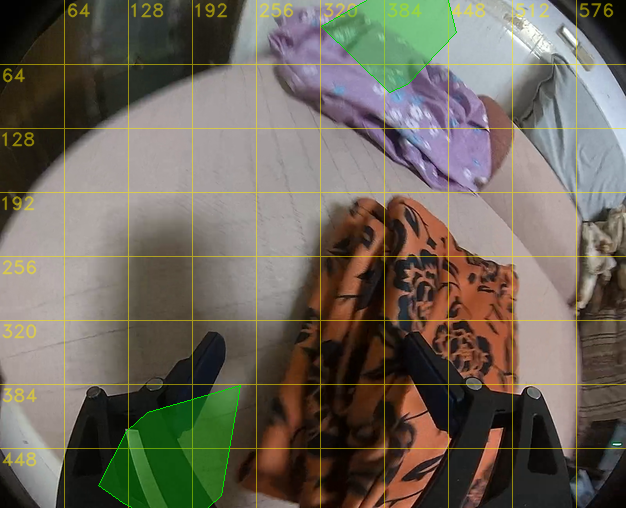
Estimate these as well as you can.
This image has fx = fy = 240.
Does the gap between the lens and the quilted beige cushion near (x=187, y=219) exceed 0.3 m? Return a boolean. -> false
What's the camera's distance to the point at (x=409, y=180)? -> 0.308 m
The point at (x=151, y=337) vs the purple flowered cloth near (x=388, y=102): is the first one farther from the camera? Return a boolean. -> false
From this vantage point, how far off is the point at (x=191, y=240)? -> 0.161 m
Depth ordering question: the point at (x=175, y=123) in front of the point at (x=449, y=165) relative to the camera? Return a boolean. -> true
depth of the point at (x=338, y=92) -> 0.267 m
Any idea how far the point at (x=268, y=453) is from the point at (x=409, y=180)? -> 0.348 m
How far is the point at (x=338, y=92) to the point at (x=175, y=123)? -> 0.222 m
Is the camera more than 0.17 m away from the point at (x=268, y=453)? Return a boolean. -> false
